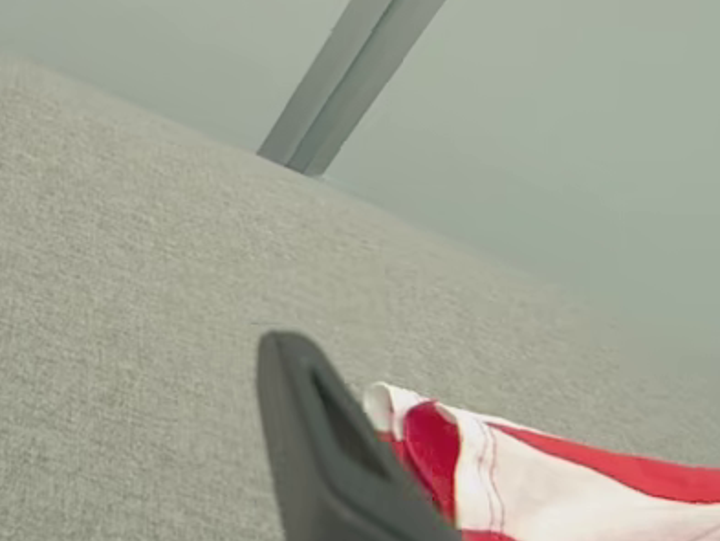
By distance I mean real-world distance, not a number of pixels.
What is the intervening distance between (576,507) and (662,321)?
74.1 cm

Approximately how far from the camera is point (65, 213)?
0.971ft

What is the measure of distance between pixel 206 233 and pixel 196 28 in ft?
1.32

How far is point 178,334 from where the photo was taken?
281 millimetres

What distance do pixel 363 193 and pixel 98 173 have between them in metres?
0.51

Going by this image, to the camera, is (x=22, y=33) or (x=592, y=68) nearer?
(x=22, y=33)

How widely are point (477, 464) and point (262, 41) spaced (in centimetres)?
51.0

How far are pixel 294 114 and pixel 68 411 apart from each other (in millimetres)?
570

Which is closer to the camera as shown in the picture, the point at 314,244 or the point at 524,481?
the point at 524,481

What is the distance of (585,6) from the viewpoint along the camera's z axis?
788 millimetres

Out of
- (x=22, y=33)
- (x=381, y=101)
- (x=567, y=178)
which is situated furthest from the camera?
(x=567, y=178)

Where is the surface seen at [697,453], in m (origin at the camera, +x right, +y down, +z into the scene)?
(0.136, 0.078, 0.438)

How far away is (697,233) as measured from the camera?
3.135 feet

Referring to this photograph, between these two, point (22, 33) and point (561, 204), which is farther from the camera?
point (561, 204)

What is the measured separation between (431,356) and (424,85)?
461mm

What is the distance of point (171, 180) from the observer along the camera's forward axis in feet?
1.21

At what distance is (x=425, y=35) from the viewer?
76.3cm

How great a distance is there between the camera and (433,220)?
0.87m

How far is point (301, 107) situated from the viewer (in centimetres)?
76.8

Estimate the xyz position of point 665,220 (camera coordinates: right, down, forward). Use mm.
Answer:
(262, -43, 936)

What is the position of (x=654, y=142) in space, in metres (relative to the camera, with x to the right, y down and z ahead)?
(0.237, -0.108, 0.881)

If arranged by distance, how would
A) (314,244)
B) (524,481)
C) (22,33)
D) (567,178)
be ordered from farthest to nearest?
1. (567,178)
2. (22,33)
3. (314,244)
4. (524,481)

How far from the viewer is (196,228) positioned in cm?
34.2
